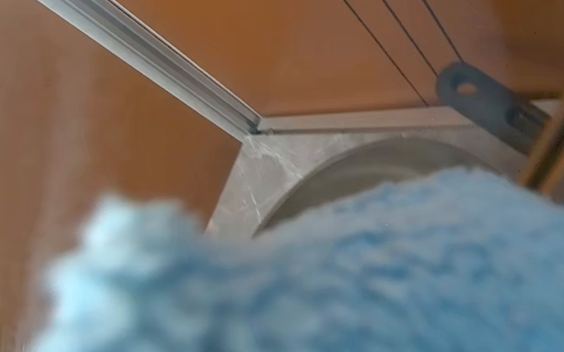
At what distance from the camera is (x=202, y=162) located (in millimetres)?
721

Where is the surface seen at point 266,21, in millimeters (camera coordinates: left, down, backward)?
(13, -156, -484)

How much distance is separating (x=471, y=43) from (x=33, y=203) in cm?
53.6

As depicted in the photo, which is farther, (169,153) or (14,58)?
(169,153)

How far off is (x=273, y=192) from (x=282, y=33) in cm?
19.4

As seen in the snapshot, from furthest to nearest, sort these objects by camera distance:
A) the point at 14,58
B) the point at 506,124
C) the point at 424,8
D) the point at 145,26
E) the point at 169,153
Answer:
1. the point at 169,153
2. the point at 145,26
3. the point at 14,58
4. the point at 424,8
5. the point at 506,124

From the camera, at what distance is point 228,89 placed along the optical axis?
2.287ft

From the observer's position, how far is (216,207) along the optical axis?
682 mm

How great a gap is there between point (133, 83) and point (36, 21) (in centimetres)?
12.7

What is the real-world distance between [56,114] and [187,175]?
18.7 cm

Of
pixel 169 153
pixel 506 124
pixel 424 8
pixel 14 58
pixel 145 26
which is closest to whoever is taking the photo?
pixel 506 124

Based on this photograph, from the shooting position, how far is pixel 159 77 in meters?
0.667

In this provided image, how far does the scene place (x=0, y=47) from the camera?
563 mm

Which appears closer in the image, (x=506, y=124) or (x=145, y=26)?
(x=506, y=124)

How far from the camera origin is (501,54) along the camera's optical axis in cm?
36.4

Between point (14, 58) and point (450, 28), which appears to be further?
point (14, 58)

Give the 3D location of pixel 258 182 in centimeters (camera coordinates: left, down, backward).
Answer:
(3.0, 0.9, -63.0)

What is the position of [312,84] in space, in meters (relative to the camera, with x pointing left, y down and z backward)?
(-0.043, -0.109, -0.564)

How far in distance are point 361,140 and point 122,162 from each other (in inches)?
13.35

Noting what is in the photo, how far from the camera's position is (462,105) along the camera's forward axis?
277 mm

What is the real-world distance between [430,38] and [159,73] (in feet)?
1.356

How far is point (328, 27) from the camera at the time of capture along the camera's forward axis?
1.465 ft

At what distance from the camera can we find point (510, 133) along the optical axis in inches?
10.02
